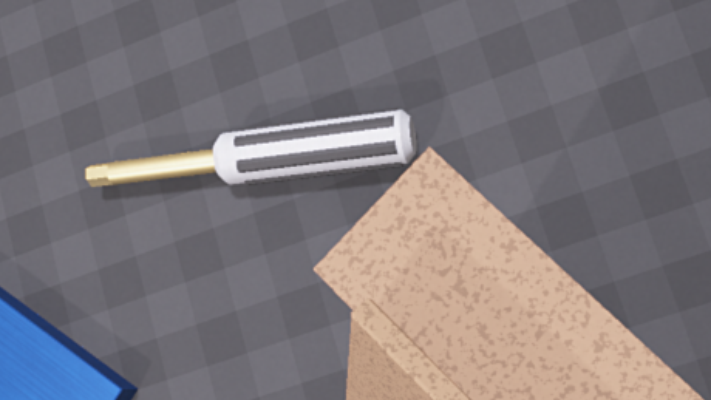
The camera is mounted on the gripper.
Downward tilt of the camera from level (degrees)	71
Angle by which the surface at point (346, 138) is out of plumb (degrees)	81
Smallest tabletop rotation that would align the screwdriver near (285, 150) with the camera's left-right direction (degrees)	3
